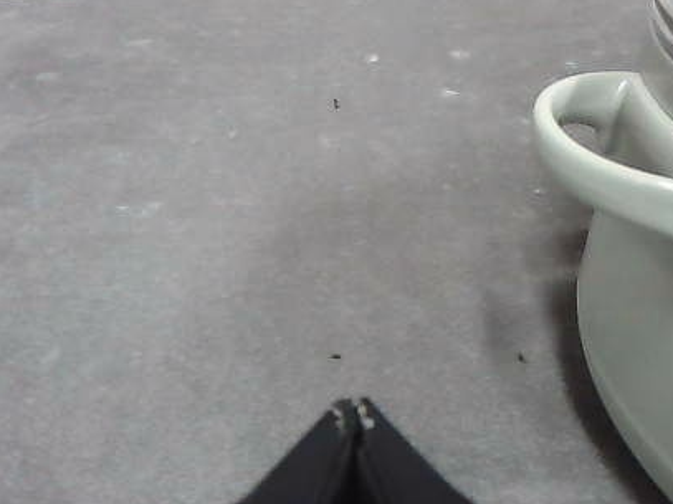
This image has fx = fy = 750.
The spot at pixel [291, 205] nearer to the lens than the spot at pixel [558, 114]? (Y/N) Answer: N.
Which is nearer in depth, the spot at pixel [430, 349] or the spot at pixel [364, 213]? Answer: The nearer one is the spot at pixel [430, 349].
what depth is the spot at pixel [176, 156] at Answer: Its depth is about 45.1 centimeters.
